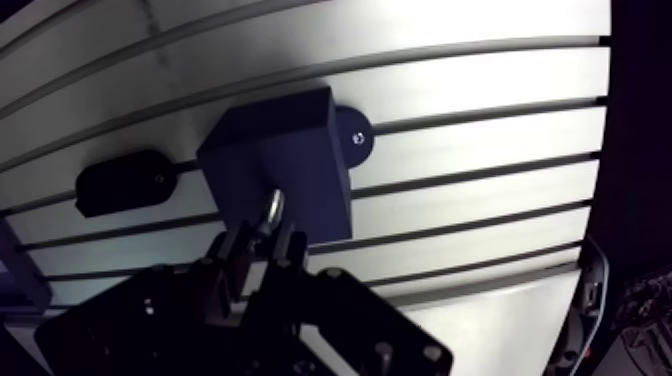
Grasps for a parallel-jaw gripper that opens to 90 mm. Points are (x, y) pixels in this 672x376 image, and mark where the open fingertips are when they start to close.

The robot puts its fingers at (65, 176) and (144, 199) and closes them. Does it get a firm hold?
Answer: No

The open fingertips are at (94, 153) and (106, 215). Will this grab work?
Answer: Yes

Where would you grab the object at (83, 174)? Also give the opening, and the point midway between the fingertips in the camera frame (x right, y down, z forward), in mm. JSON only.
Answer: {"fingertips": [[100, 148], [137, 217]], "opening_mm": 71, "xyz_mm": [-179, -12, 286]}

